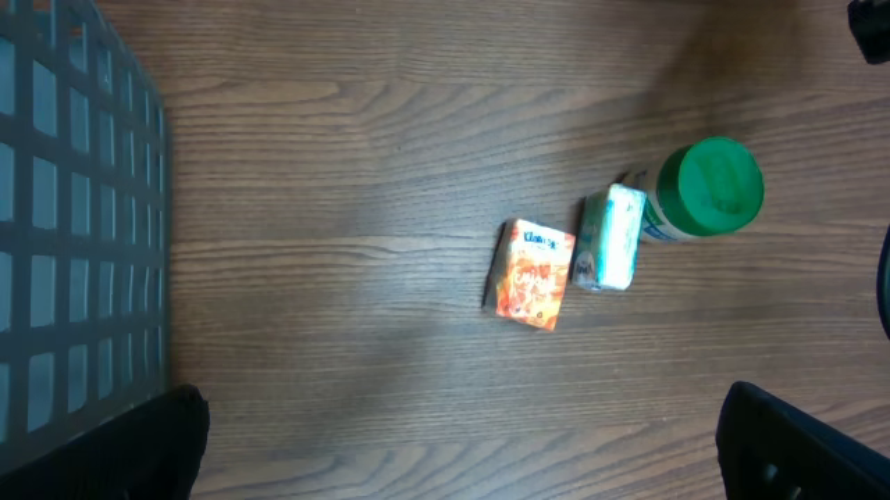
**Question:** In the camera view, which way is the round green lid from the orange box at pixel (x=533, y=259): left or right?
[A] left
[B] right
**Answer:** [B]

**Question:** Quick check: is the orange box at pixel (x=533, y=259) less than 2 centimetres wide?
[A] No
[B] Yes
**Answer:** [A]

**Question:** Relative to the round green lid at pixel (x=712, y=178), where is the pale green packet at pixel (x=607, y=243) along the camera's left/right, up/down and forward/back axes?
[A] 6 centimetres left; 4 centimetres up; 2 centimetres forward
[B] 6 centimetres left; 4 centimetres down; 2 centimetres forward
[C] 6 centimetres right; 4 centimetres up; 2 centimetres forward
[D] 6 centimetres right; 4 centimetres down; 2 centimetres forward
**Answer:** [B]

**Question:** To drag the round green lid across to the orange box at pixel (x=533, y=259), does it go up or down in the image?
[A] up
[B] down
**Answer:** [B]

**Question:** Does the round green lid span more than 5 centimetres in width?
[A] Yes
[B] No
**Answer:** [A]

